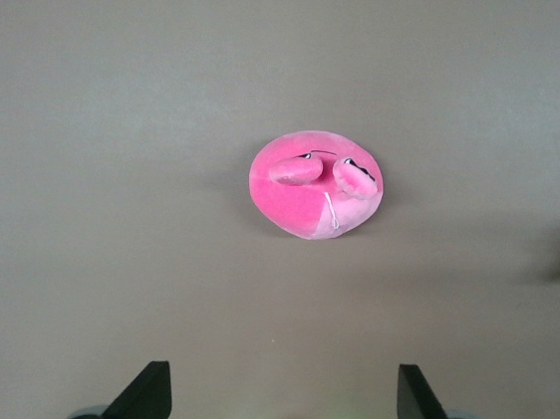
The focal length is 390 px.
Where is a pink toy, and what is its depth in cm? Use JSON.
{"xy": [316, 183], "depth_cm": 47.0}
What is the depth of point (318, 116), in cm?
59.3
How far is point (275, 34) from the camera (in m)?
0.569
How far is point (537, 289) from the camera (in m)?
0.640
